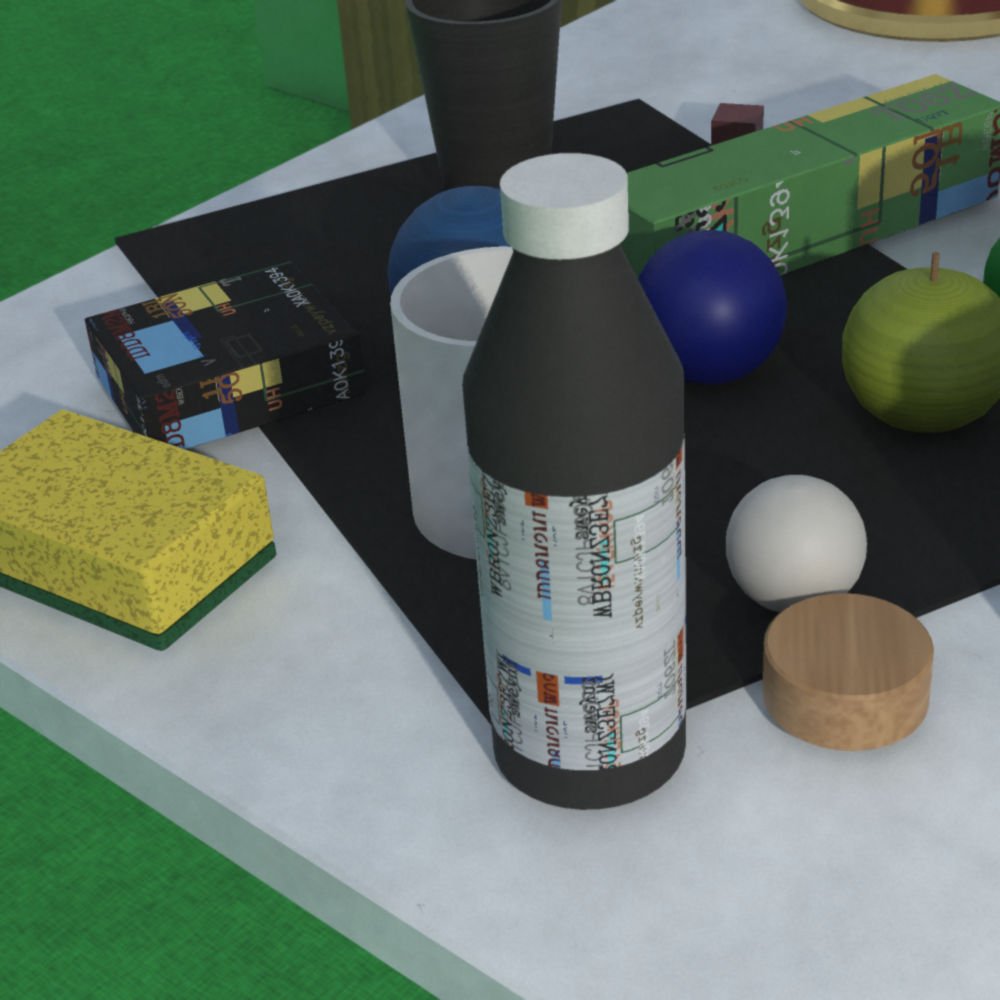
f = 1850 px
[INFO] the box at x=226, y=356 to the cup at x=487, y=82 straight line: 185 mm
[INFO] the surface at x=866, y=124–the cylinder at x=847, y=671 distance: 327 mm
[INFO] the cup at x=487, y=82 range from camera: 780 mm
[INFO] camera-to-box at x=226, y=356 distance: 679 mm
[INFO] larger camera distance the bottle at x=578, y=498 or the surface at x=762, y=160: the surface at x=762, y=160
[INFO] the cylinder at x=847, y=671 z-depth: 523 mm
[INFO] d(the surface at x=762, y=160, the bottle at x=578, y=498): 338 mm
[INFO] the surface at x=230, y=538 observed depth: 600 mm
